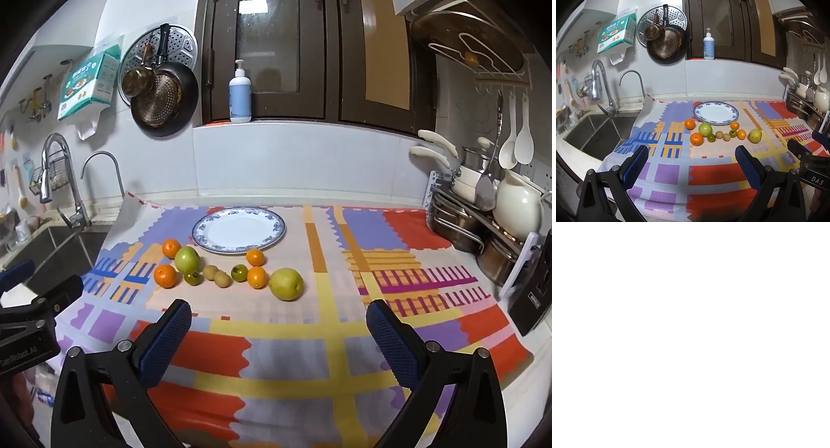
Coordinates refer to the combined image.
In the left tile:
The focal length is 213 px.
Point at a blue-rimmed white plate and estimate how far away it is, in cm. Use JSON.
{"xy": [279, 220], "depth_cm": 51.1}
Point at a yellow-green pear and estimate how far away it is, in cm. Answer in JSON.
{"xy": [286, 284], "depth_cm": 29.1}
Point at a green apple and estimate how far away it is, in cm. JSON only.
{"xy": [187, 259], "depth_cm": 33.2}
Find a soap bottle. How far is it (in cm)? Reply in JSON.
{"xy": [240, 95], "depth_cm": 44.8}
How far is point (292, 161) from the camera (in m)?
0.537
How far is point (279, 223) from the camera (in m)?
0.498
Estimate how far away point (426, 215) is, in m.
0.543
